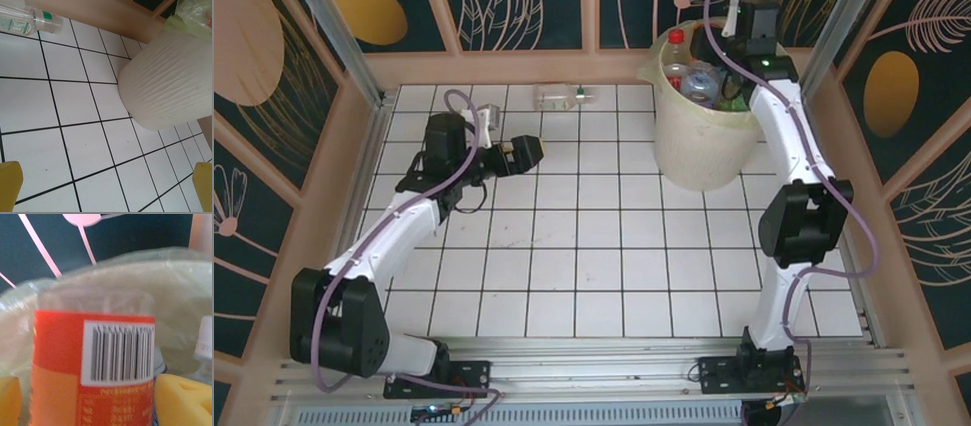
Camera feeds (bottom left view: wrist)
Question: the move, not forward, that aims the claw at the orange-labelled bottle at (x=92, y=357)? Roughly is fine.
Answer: Right: 1 mm / up: 19 mm.

